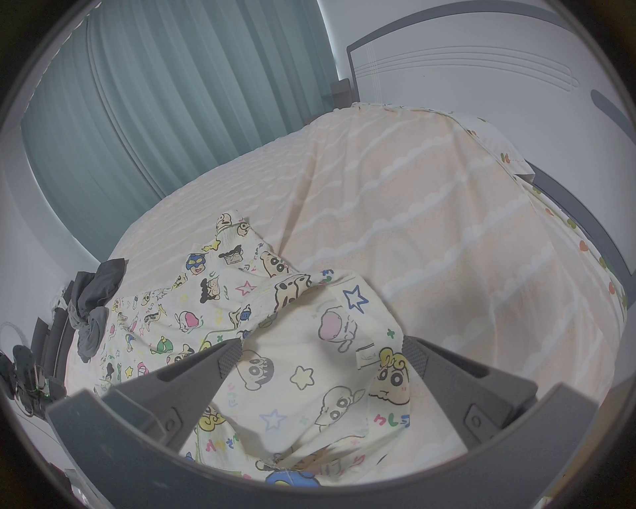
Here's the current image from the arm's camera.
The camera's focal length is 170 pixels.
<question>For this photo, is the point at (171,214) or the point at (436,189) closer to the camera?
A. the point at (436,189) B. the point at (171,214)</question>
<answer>A. the point at (436,189)</answer>
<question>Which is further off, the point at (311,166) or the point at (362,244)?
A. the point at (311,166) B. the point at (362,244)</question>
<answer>A. the point at (311,166)</answer>
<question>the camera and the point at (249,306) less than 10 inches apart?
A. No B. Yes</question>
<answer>B. Yes</answer>
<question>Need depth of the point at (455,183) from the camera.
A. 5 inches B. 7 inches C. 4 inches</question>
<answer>B. 7 inches</answer>
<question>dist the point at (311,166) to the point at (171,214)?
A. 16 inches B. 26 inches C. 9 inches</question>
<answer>B. 26 inches</answer>
